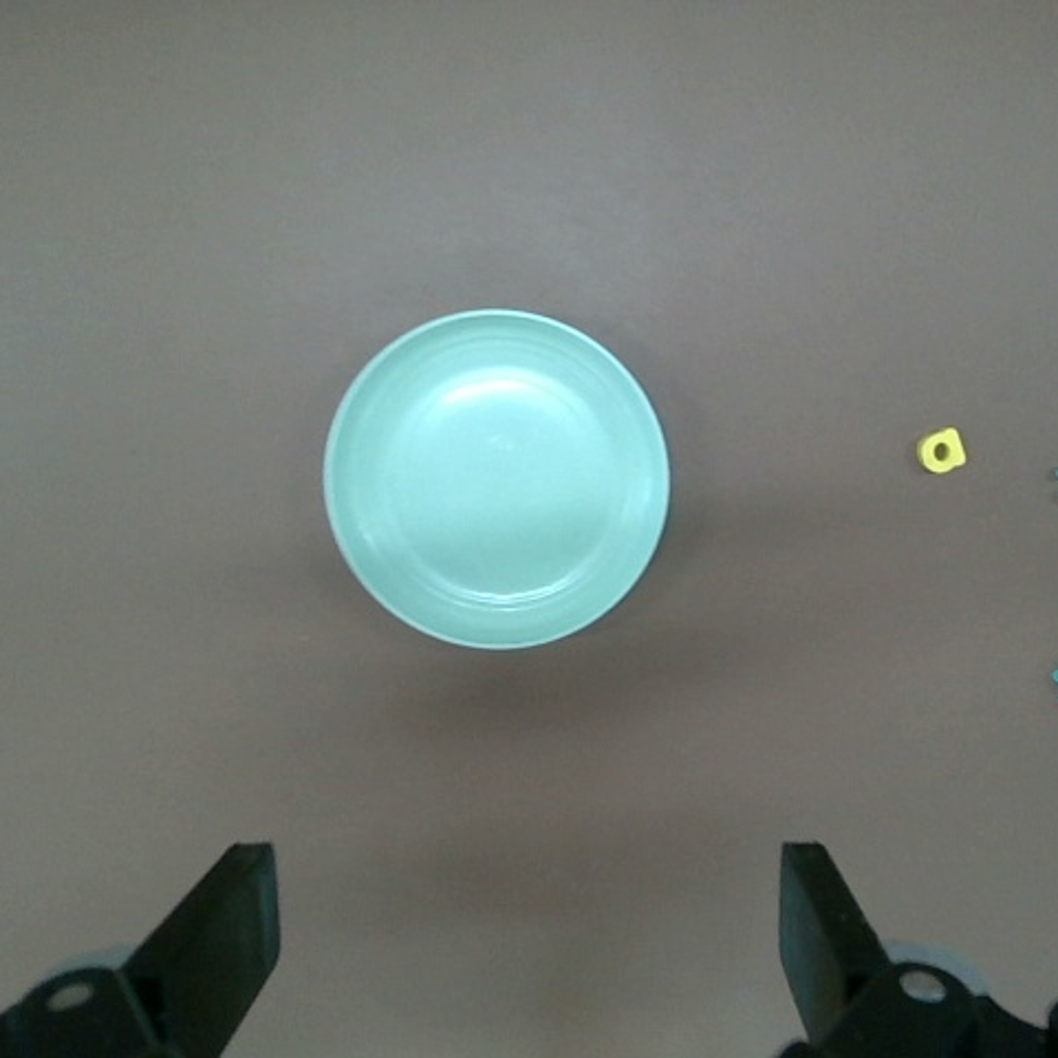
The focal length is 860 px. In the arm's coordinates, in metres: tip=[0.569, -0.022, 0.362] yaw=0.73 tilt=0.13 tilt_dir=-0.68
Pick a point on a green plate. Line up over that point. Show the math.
Green plate: at (497, 468)
Where the gripper would land: (553, 511)
Gap right in the picture ~ -0.033 m
Gap up in the picture ~ 0.027 m
Picture right, in the arm's axes = (cos(yaw), sin(yaw)) = (cos(0.73), sin(0.73)) = (0.745, 0.667)
Picture up, in the arm's axes = (-sin(yaw), cos(yaw)) = (-0.667, 0.745)
Move = gap right * picture right + gap up * picture up = -0.033 * (0.745, 0.667) + 0.027 * (-0.667, 0.745) = (-0.043, -0.002) m
Goal = tip + move = (0.569, -0.022) + (-0.043, -0.002) = (0.526, -0.024) m
Distance to move = sqrt((-0.043)**2 + (-0.002)**2) = 0.043 m
Lined up already (within 0.02 m)? 0.043 >= 0.02, so no
